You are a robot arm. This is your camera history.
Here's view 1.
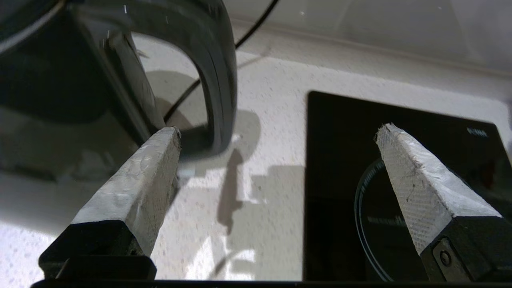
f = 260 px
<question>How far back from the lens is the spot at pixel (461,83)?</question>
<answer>0.437 m.</answer>
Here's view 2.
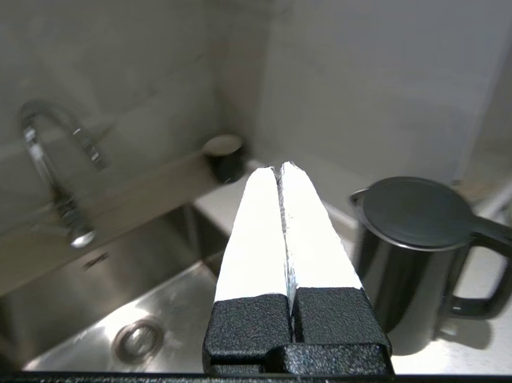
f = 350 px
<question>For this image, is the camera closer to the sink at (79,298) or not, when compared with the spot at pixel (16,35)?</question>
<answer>No.</answer>
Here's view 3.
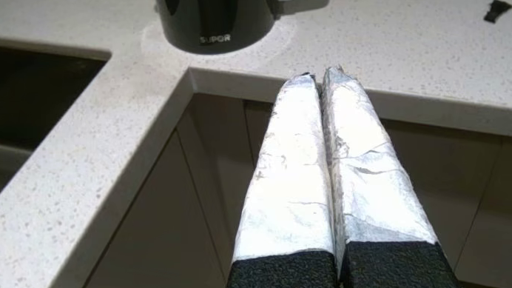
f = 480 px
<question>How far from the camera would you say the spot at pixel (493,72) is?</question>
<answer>0.493 m.</answer>
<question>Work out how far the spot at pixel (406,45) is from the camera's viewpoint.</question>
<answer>0.537 m.</answer>
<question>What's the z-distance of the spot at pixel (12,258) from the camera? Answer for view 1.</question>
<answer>0.249 m.</answer>
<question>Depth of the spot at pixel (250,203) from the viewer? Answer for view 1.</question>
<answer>0.311 m.</answer>
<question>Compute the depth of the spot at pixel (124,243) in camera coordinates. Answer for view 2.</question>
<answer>0.765 m.</answer>
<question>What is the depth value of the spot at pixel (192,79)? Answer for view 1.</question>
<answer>0.373 m.</answer>
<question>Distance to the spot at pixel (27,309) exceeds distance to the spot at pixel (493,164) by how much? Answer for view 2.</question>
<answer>0.160 m.</answer>
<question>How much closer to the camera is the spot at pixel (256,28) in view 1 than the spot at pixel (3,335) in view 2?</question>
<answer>0.298 m.</answer>
